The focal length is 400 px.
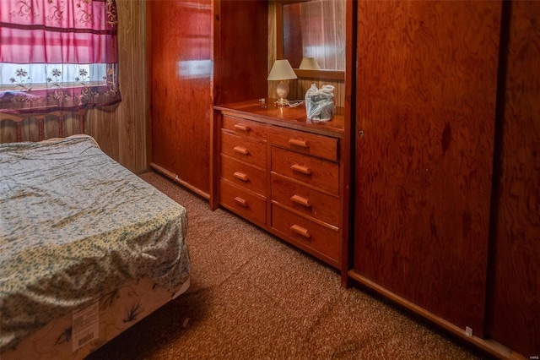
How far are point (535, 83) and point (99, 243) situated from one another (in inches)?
61.8

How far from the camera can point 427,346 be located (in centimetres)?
164

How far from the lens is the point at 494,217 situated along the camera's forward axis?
4.75ft

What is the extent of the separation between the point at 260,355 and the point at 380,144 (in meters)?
1.03

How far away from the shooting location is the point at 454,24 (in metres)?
1.43

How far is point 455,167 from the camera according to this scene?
1.51m

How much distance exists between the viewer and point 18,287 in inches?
47.4

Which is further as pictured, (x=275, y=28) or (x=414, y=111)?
(x=275, y=28)

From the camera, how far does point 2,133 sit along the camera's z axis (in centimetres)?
302

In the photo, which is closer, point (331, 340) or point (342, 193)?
point (331, 340)

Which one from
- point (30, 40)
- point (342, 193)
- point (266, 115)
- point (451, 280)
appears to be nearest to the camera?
point (451, 280)

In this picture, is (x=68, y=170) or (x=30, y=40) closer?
(x=68, y=170)

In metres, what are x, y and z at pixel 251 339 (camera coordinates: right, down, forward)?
(-0.08, 0.68, 1.69)

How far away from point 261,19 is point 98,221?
2.09 m

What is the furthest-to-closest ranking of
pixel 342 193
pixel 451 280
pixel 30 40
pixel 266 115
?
pixel 30 40 → pixel 266 115 → pixel 342 193 → pixel 451 280

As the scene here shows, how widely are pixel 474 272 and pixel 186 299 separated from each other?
1298 mm

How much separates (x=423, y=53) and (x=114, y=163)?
5.93 ft

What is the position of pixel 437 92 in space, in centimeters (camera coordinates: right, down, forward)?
(64, -33, 152)

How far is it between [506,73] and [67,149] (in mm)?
2592

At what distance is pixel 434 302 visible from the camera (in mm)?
1694

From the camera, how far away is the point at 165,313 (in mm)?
1858

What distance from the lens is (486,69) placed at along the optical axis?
53.9 inches

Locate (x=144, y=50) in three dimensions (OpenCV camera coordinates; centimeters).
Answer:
(-117, -121, 372)
